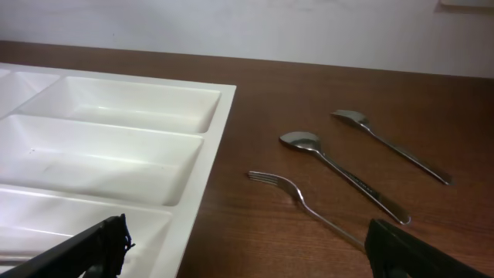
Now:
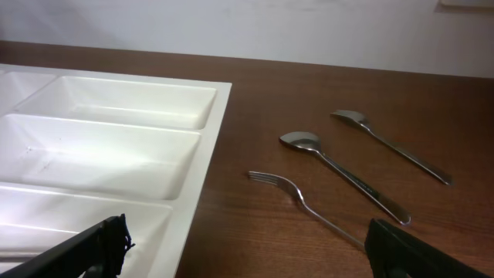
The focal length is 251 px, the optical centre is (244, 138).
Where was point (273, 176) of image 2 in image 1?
[273, 176]
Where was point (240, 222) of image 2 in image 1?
[241, 222]
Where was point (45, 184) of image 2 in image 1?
[48, 184]
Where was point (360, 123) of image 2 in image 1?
[360, 123]
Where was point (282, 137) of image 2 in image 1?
[282, 136]
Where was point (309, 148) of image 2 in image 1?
[309, 148]
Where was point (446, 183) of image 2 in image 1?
[446, 183]
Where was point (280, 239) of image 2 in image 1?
[280, 239]
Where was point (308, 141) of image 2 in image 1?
[308, 141]
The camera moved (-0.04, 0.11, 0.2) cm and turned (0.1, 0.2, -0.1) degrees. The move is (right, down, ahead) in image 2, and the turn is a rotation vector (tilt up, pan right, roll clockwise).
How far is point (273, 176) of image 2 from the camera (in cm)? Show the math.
In image 1: (273, 176)
Lens distortion: small
Without the rotation = (273, 176) rotated by (-0.1, -0.2, 0.1) degrees = (272, 176)
Shift in x = 272 - 273 = -1 px, too small to triangulate
Depth by eye ≈ 31.3 cm
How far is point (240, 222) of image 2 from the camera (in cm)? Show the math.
In image 1: (241, 222)
Lens distortion: small
Without the rotation = (241, 222) rotated by (-0.1, -0.2, 0.1) degrees = (240, 222)
Shift in x = 240 - 240 = 0 px, too small to triangulate
Depth by eye ≈ 26.4 cm
